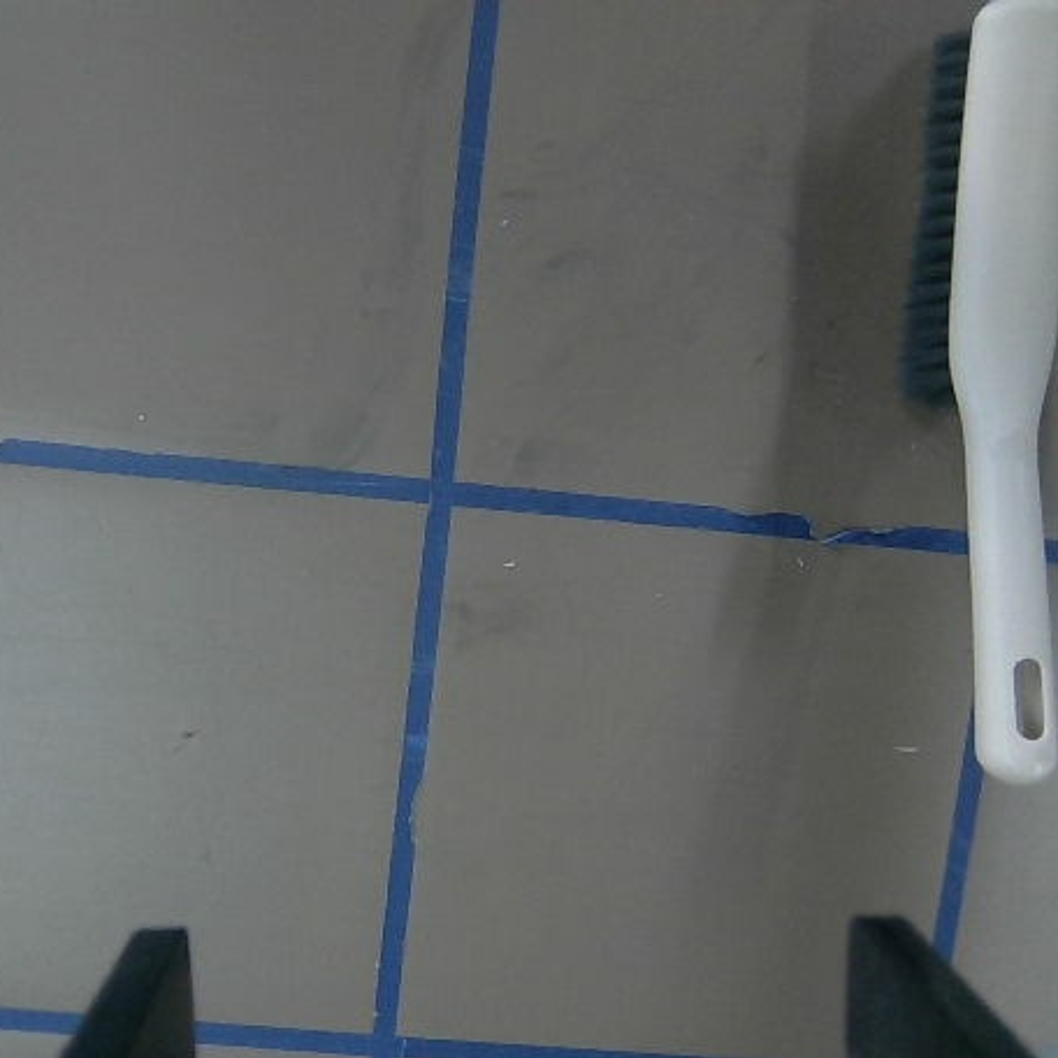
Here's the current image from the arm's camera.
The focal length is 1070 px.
Before I go further, how long is the brush handle at (1015,701)? 4.8 inches
